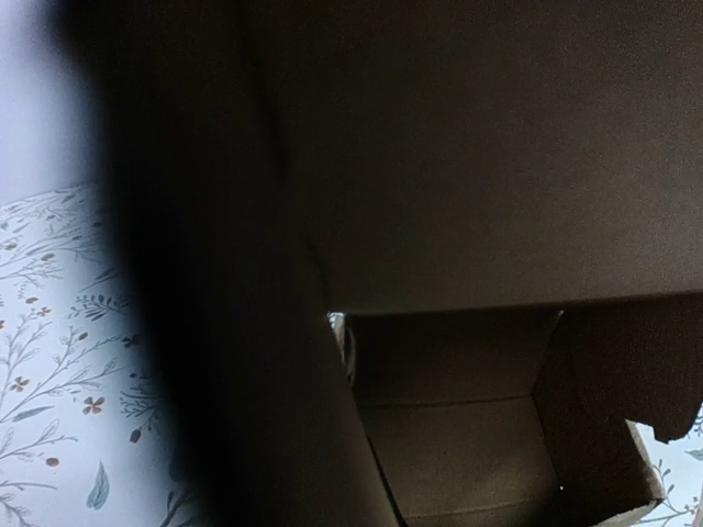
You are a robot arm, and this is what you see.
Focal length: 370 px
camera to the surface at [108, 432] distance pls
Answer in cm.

That's 15.3 centimetres.

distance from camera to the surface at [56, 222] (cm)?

About 34.5 centimetres.

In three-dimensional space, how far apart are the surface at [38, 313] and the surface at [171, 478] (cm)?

Estimated: 18.5 centimetres.

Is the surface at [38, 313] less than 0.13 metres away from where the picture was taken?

no

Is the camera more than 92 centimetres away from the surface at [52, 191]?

no

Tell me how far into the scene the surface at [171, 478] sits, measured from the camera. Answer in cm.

Its depth is about 14.0 centimetres.

